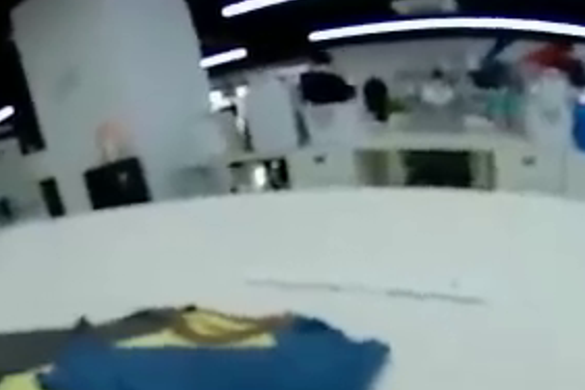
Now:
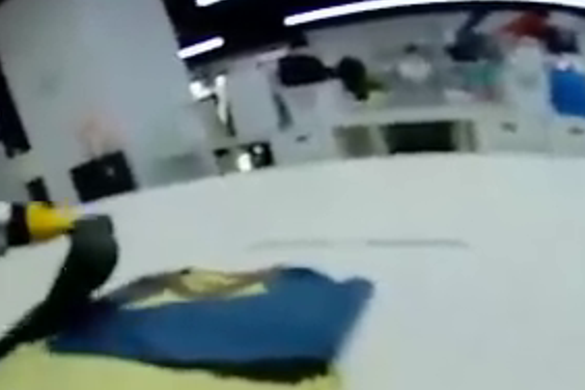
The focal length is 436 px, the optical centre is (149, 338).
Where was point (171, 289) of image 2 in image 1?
[172, 329]
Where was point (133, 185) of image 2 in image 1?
[146, 195]
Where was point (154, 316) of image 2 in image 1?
[151, 361]
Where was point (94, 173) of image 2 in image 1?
[107, 178]
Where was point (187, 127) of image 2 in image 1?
[205, 138]
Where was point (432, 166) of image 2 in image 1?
[449, 203]
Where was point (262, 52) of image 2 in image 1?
[284, 67]
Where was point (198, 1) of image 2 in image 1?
[223, 10]
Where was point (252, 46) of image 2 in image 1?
[274, 60]
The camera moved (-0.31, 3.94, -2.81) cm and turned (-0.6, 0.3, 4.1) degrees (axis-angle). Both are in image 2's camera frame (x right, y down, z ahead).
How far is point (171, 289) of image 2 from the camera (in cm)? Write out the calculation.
Match in image 1: (172, 329)
Lens distortion: small
With the camera's turn undone = (172, 329) rotated by (0.6, -0.3, -4.1) degrees = (169, 323)
Parallax in y = 323 - 289 = 34 px
Pixels from centre = 323 - 338 = -15 px
Depth = (focal length * move down - pixels from centre * move ahead) / parallax = (436 * 3.94 - (-15) * (-2.81)) / 34 = (1717.84 - 42.15) / 34 = 1675.69 / 34 = 49.3 cm
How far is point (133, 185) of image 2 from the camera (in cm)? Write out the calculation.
Match in image 1: (146, 195)
Lens distortion: too large to triangulate
Estimated depth ~ 283.8 cm
